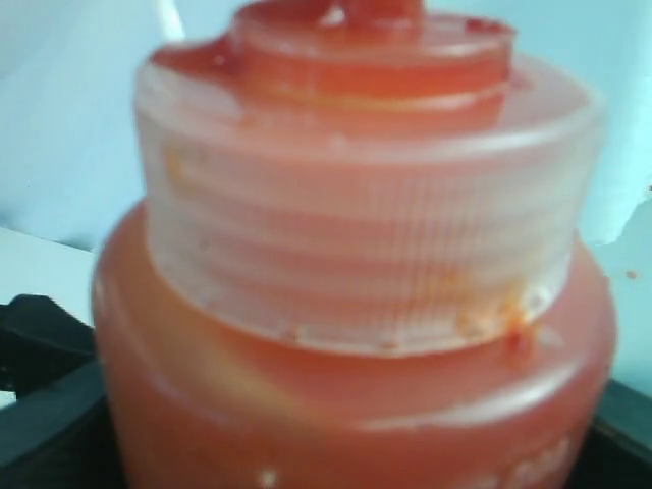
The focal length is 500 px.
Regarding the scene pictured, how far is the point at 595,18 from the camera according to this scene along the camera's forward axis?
14.80 inches

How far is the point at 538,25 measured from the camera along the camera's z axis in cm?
39.2

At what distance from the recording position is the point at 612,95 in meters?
0.378

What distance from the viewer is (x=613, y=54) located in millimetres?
373

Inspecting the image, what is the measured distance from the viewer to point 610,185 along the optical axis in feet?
1.273
